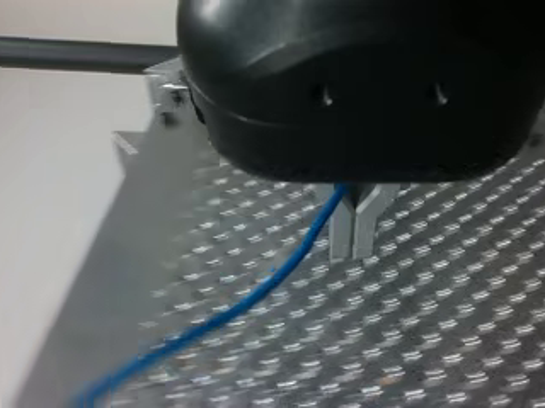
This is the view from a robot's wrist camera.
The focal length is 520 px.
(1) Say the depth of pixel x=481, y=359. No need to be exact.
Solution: 10 inches
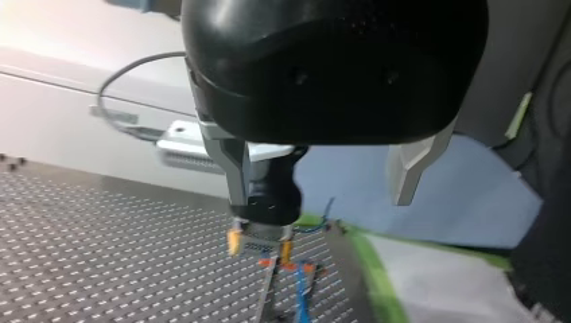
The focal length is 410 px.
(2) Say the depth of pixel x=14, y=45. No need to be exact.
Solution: 48 inches
